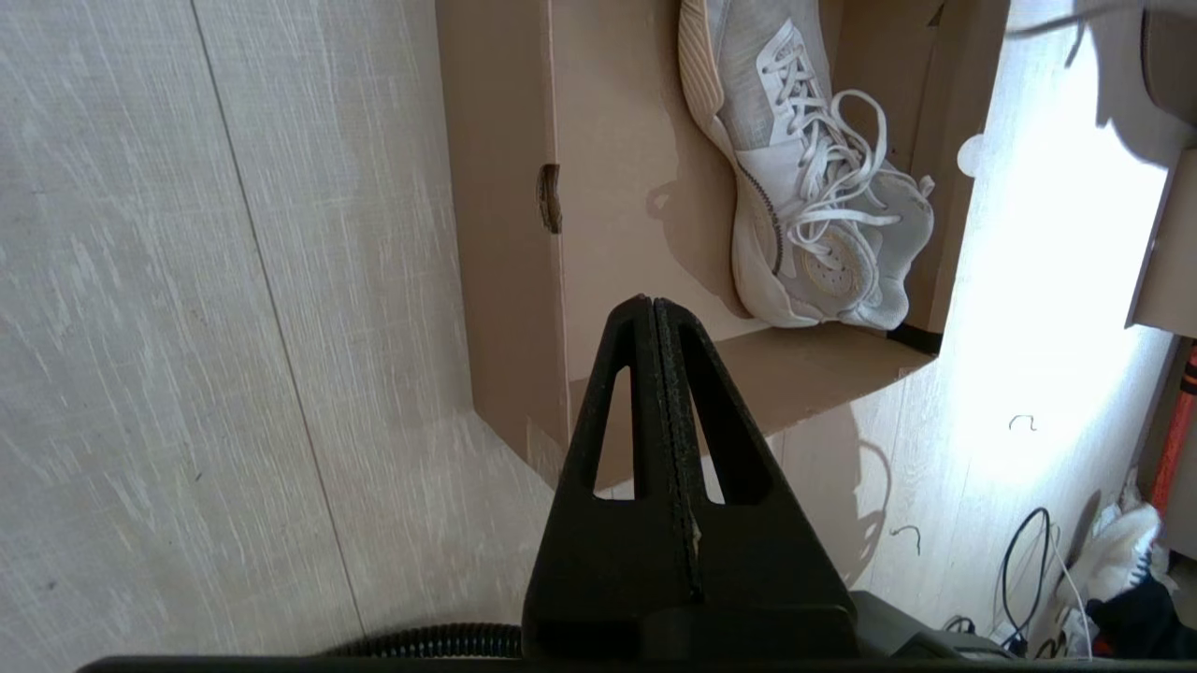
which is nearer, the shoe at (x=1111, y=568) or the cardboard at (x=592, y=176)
The cardboard.

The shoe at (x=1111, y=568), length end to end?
0.186 m.

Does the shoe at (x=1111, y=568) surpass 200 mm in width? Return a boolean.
False

